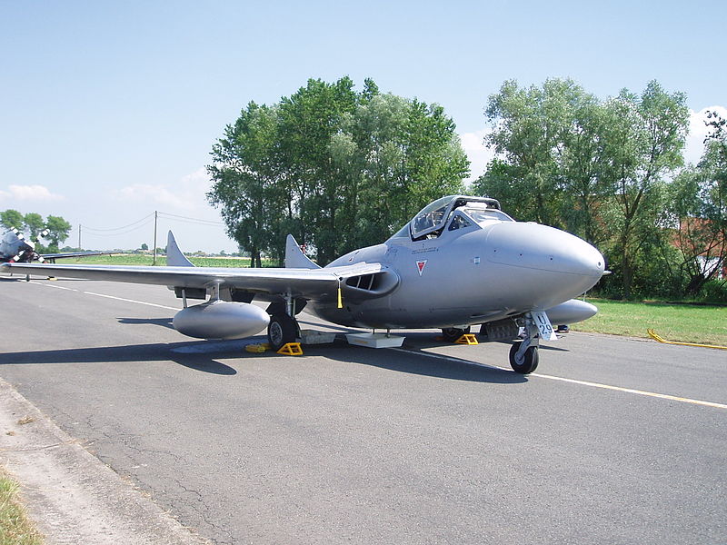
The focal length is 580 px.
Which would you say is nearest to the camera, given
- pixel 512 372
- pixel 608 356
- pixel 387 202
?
pixel 512 372

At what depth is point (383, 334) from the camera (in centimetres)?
1206

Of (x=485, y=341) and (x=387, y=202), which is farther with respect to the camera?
(x=387, y=202)

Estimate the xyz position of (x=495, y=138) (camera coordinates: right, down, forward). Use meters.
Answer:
(9.67, -9.81, 42.34)

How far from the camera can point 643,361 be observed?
1074cm

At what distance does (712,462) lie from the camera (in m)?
5.07

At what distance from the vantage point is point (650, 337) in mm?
14453

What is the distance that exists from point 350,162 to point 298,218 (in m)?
10.6

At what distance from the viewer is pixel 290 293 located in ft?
38.1

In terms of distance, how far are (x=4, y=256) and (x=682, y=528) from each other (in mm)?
44309

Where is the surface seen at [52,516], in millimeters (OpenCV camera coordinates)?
(-2025, 1587, 3766)

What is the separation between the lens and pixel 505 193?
135 feet

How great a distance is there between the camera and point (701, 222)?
3738 centimetres

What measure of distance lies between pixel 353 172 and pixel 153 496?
145ft

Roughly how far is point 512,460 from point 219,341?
898 cm

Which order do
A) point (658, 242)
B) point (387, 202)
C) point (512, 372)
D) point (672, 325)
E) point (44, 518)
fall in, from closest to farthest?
point (44, 518) → point (512, 372) → point (672, 325) → point (658, 242) → point (387, 202)

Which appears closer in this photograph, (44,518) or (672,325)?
(44,518)

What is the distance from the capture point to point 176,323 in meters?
10.3

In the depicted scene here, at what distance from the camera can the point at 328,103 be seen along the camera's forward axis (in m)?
53.5

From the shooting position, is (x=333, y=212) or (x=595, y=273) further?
(x=333, y=212)

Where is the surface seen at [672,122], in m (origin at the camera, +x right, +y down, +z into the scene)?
(20.44, -9.96, 38.34)

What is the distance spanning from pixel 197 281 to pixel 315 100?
150 ft

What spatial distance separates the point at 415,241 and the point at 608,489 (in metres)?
6.82
